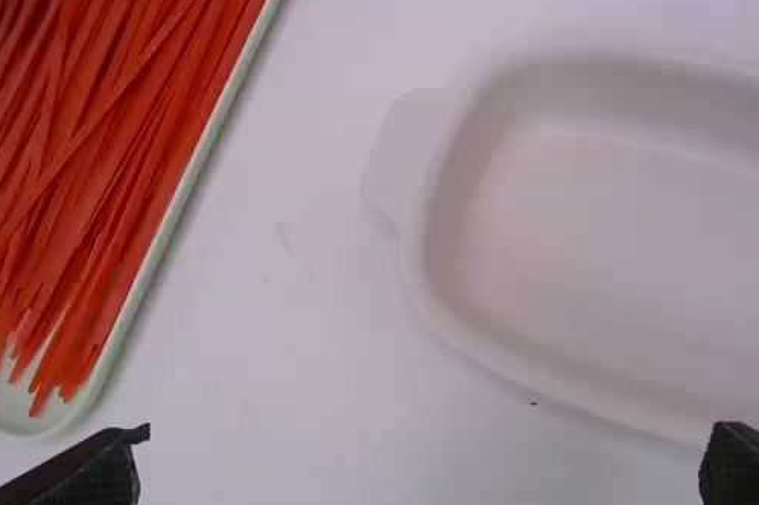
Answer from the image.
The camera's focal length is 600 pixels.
- Do we move right or left to line up with the dish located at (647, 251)?
- Right
- how much further does the gripper need to advance to be level with the dish
A rough figure will do.
- 159 mm
